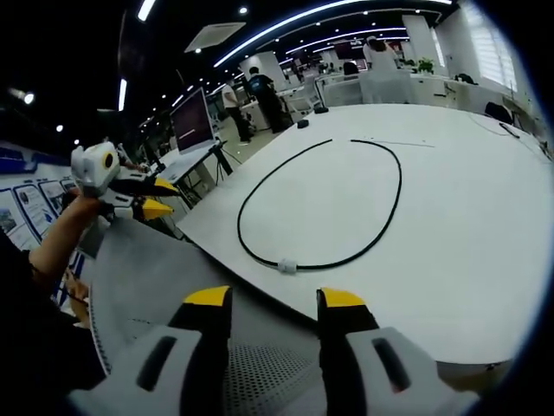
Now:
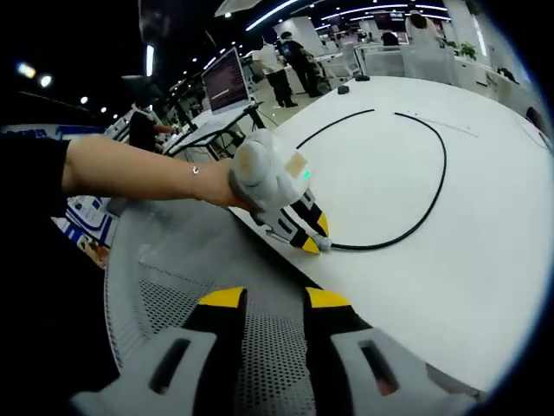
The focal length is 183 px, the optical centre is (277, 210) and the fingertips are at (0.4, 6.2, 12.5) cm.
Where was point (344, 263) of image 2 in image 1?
[311, 283]
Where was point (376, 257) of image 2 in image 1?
[341, 272]
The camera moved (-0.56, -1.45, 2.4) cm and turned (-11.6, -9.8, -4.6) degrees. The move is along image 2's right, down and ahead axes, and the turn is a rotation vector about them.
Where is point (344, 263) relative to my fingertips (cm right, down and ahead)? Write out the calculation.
Match in image 1: (311, 283)
Lens distortion: small
Corrected for the turn = (311, 283) rotated by (11.6, 9.8, 4.6) degrees = (337, 249)
Disparity in y = 249 - 263 = -14 px
Pixels from centre = 249 - 210 = 39 px
Depth = (focal length · move down - pixels from centre · move ahead) / disparity = (183 · (-1.45) - 39 · 2.4) / (-14) = (-265.35 - 93.6) / (-14) = -358.95 / (-14) = 25.6 cm
Right of the camera ≈ 10.2 cm
Down from the camera ≈ 8.1 cm
From the fingertips = (right, down, depth) - fingertips = (10.2, 8.1, 25.6) - (0.4, 6.2, 12.5) = (9.8, 1.9, 13.1) cm
Between the fingers? no
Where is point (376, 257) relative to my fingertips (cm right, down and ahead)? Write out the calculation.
Match in image 1: (341, 272)
Lens distortion: large, but it has little effect on this depth
Corrected for the turn = (341, 272) rotated by (11.6, 9.8, 4.6) degrees = (370, 242)
Disparity in y = 242 - 257 = -15 px
Pixels from centre = 242 - 210 = 32 px
Depth = (focal length · move down - pixels from centre · move ahead) / disparity = (183 · (-1.45) - 32 · 2.4) / (-15) = (-265.35 - 76.8) / (-15) = -342.15 / (-15) = 22.8 cm
Right of the camera ≈ 14.0 cm
Down from the camera ≈ 6.8 cm
From the fingertips = (right, down, depth) - fingertips = (14.0, 6.8, 22.8) - (0.4, 6.2, 12.5) = (13.6, 0.6, 10.3) cm
Between the fingers? no
